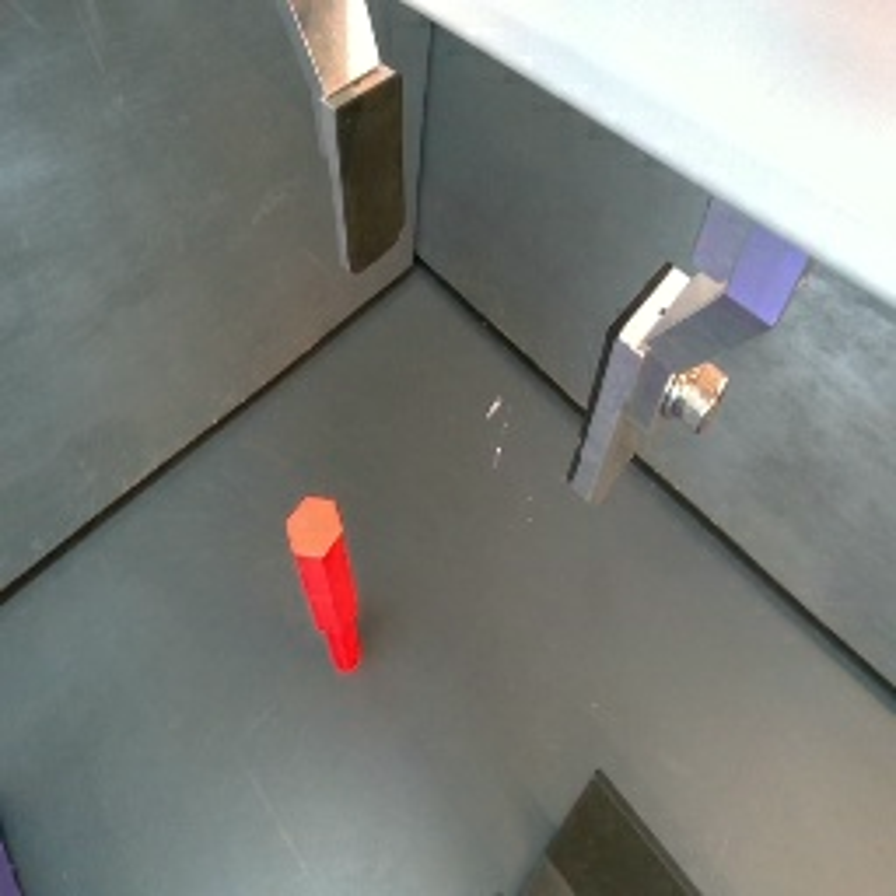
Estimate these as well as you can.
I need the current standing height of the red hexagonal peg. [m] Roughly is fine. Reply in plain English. I'd say 0.10 metres.
